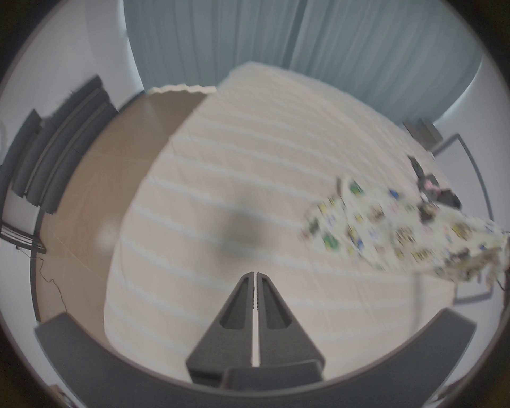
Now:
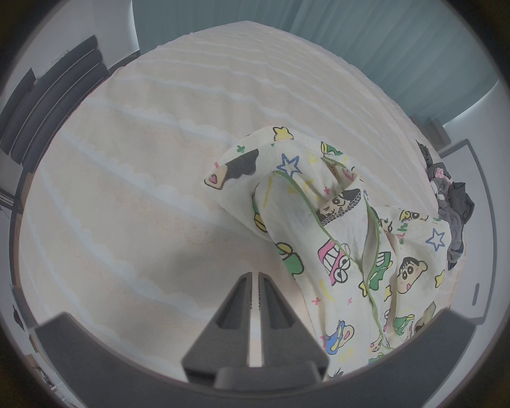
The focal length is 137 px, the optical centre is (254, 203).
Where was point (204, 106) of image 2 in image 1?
[278, 207]
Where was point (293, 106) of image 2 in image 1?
[321, 191]
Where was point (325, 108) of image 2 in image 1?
[337, 181]
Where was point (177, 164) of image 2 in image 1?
[279, 248]
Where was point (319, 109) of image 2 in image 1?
[334, 185]
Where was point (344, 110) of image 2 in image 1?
[348, 174]
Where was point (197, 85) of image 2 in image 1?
[264, 186]
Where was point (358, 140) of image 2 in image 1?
[358, 198]
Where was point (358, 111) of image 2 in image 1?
[357, 168]
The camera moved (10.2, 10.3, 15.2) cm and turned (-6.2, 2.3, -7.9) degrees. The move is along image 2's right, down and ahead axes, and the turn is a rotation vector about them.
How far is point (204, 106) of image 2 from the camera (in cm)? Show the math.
Match in image 1: (278, 207)
Lens distortion: too large to triangulate
Estimated depth: about 14.3 cm
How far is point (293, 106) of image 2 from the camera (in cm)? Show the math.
Match in image 1: (321, 191)
Lens distortion: too large to triangulate
Estimated depth: about 17.6 cm
